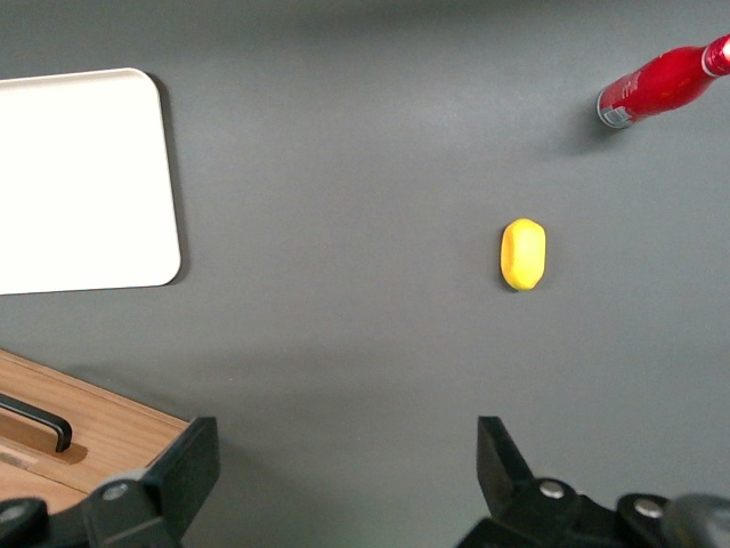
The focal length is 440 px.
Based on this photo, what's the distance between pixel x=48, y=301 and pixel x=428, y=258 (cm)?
roughly 50.2 cm
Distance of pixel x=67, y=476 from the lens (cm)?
roughly 44.1 cm
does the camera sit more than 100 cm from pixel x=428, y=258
no
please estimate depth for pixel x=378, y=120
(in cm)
roughly 51.9 cm
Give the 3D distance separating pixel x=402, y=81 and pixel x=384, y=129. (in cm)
roughly 5.8 cm
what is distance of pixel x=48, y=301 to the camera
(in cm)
roughly 57.6 cm
